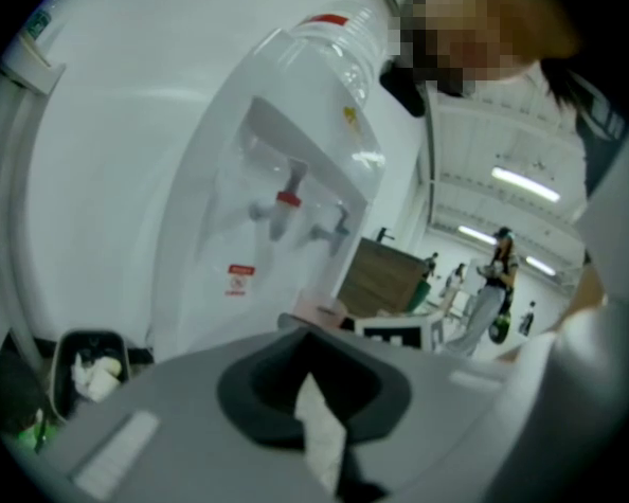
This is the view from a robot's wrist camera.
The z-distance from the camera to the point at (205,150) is 92 millimeters.
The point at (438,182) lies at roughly 2839 millimeters from the camera.
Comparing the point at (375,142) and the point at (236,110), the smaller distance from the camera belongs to the point at (236,110).
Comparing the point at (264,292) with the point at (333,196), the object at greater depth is the point at (333,196).
